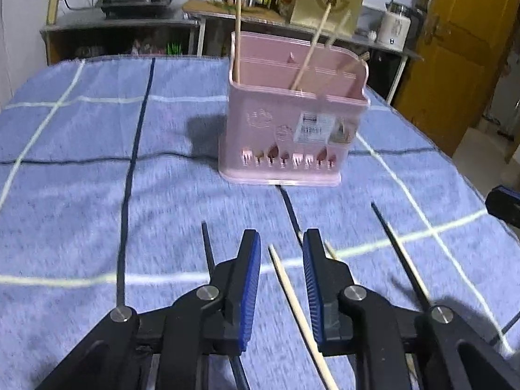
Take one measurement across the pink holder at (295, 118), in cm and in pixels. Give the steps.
Physical size ≈ 13.6 cm
Edges: (228, 105), (360, 120)
Size in the image = √((360 - 228)² + (120 - 105)²) = 133 px
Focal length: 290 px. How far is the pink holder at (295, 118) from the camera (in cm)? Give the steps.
Depth = focal length · physical size / size in the image = 290 · 13.6 / 133 = 29.7 cm
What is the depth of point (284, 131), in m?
0.287
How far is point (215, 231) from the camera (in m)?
0.249
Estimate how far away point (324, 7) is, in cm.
110.8
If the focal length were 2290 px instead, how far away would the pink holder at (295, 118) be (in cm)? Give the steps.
Depth = focal length · physical size / size in the image = 2290 · 13.6 / 133 = 234.2 cm
